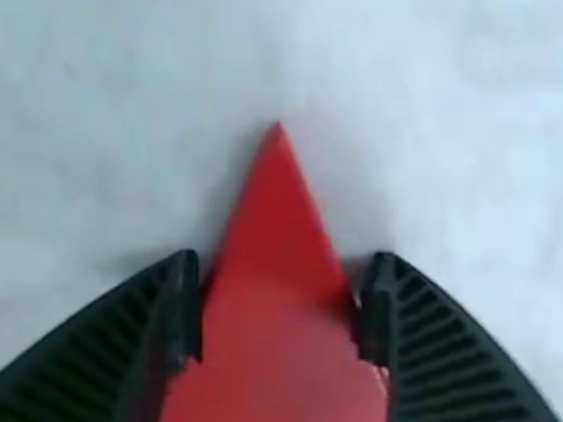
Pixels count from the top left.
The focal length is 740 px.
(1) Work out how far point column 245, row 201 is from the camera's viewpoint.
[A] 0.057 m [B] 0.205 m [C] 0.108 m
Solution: [C] 0.108 m
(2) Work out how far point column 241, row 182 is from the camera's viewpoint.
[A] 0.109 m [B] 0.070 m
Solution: [A] 0.109 m
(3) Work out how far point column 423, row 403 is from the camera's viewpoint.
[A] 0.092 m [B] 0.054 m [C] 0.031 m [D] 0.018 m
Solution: [A] 0.092 m
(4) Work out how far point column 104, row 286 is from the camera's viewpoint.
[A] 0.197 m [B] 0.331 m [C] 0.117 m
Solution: [C] 0.117 m
